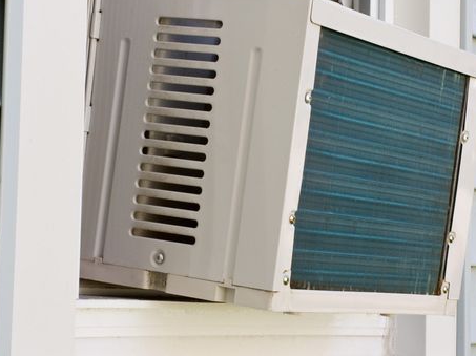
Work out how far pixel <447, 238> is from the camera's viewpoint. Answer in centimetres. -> 220.6 cm.
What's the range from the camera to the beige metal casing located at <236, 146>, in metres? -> 1.921 m.
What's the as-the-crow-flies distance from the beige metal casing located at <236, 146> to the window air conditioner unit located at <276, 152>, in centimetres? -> 4.3 cm.
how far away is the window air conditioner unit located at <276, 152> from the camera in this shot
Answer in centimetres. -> 191.4 cm.
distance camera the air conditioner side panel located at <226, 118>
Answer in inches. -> 76.0 in.
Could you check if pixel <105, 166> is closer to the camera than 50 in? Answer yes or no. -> No.
